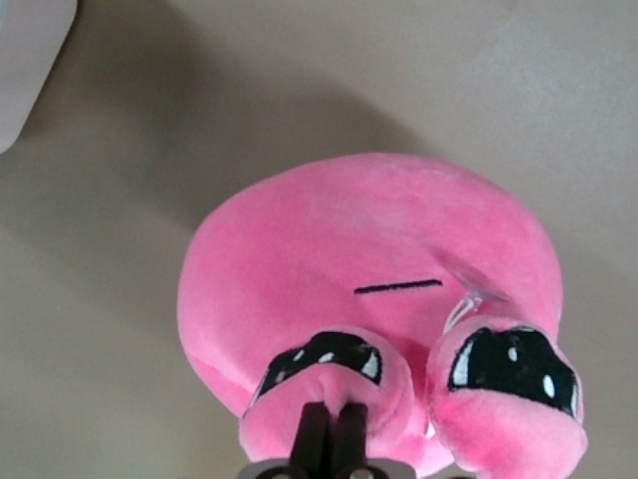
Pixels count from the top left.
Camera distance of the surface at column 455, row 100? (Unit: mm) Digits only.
440
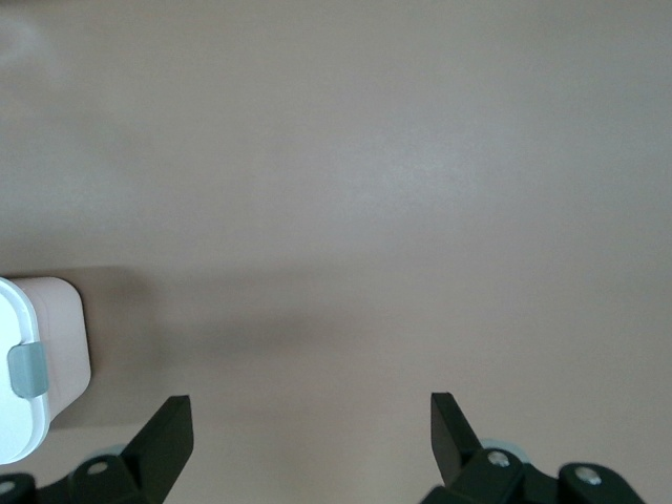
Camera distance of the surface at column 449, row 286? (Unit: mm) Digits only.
616
